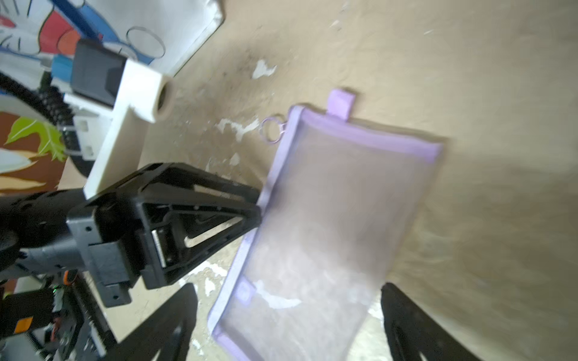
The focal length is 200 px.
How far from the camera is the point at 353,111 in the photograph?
0.543ft

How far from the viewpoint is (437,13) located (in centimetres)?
14.6

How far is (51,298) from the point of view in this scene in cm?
36.2

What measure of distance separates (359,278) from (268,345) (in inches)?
3.82

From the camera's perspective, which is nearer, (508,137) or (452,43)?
(508,137)

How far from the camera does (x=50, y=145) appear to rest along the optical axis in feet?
1.726

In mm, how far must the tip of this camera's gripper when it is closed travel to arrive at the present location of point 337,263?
70

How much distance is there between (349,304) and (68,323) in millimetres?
478

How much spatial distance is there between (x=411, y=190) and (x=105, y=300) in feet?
0.674

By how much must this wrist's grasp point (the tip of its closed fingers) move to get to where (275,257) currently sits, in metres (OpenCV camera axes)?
(-0.012, 0.014, 0.086)

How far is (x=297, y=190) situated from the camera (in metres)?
0.180

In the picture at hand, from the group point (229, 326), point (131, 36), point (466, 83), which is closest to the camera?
point (466, 83)

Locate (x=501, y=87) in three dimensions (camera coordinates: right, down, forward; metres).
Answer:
(0.130, -0.052, 0.122)

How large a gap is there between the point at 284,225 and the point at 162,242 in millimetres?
93

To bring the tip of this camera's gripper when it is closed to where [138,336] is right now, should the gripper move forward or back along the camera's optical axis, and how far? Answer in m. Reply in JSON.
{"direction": "back", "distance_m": 0.031}

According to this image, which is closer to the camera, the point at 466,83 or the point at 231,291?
the point at 466,83

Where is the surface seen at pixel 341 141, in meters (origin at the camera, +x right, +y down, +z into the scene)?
(0.044, -0.029, 0.167)

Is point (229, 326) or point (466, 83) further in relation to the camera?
point (229, 326)

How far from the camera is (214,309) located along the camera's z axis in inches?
8.10

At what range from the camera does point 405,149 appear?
0.143 m

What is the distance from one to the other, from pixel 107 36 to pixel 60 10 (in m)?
0.071

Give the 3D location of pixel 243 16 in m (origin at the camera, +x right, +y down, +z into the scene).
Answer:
(-0.056, -0.192, 0.254)

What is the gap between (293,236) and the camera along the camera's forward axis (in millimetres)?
175

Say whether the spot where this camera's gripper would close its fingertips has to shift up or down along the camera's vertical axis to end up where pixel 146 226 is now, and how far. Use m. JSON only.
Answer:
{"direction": "up", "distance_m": 0.024}

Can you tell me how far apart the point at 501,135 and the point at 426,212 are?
0.191 ft

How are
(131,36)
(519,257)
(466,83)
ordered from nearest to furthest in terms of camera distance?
(519,257) → (466,83) → (131,36)

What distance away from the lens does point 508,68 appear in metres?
0.122
